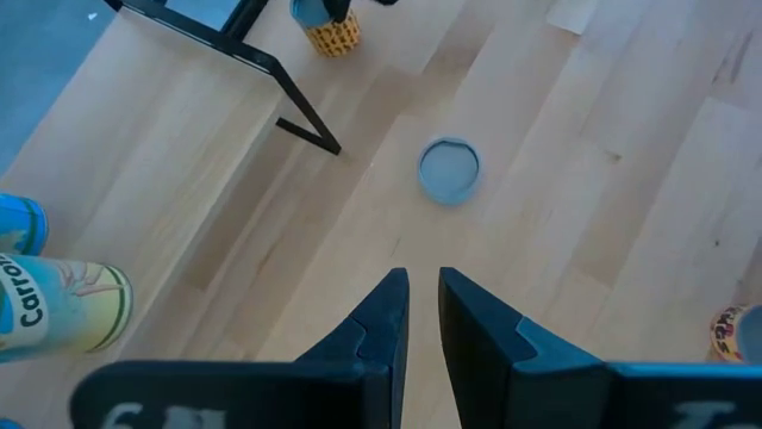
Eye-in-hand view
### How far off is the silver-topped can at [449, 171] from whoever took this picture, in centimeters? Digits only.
40.1

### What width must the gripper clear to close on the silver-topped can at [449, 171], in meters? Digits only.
0.062

